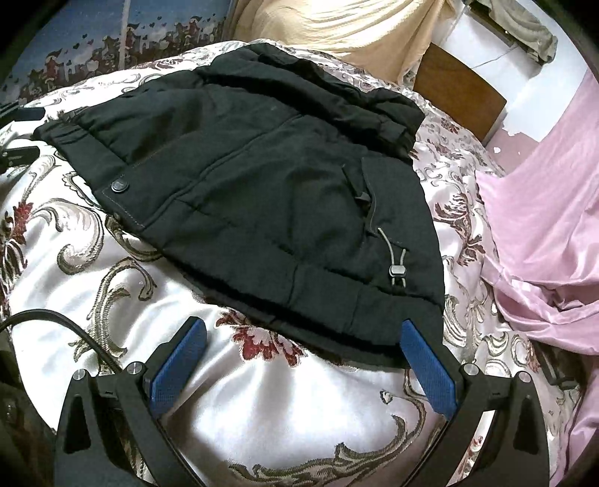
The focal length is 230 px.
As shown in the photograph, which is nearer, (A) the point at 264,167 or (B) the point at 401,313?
(B) the point at 401,313

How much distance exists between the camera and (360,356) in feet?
0.446

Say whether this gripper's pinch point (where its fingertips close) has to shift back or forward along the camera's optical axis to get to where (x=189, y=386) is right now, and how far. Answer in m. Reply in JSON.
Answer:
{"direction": "back", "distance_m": 0.046}

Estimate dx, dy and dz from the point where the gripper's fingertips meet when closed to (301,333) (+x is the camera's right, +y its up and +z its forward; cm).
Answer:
(0.0, -1.4, 1.0)

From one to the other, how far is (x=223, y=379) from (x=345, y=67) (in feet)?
4.437

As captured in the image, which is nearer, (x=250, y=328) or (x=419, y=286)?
(x=250, y=328)

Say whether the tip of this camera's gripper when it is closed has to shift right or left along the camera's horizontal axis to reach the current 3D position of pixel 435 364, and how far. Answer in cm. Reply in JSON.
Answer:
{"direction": "right", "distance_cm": 5.2}

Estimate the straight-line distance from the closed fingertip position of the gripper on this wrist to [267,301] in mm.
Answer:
24

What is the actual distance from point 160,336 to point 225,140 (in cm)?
18.3

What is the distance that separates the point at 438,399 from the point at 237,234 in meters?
0.149

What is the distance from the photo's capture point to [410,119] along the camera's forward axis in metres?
0.400

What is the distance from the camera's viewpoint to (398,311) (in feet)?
0.530

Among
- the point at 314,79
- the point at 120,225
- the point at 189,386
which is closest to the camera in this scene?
the point at 189,386

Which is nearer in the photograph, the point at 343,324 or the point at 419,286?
the point at 343,324

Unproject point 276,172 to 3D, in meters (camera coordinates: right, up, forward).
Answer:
(-0.022, 0.073, 0.199)

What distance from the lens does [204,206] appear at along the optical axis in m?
0.150

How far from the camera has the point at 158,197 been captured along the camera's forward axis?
0.459 ft

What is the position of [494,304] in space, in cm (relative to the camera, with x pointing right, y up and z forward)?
(31.5, -8.2, 26.7)

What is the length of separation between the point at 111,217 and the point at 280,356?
14.7 centimetres

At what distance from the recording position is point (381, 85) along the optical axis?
1011mm

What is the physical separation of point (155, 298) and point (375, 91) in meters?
0.544

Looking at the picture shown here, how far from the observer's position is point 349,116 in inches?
13.32

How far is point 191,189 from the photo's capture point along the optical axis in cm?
15.3

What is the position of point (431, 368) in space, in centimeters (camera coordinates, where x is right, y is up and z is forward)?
(5.3, -4.7, 7.4)

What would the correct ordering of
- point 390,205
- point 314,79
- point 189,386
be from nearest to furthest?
point 189,386, point 390,205, point 314,79

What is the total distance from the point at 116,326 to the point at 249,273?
9.1cm

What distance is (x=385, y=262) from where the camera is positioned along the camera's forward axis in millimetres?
189
